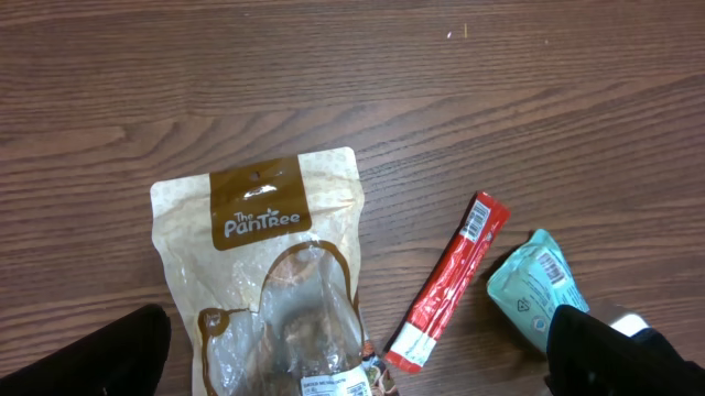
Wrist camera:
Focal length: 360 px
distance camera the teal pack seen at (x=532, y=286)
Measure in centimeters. Roughly 28.6 cm.
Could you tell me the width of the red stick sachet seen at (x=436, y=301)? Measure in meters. I'd say 0.029 m.
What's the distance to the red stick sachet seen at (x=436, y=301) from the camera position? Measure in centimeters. 28.7 cm, roughly.
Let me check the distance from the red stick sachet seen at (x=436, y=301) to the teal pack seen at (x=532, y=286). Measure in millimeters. Straight line: 78 mm.
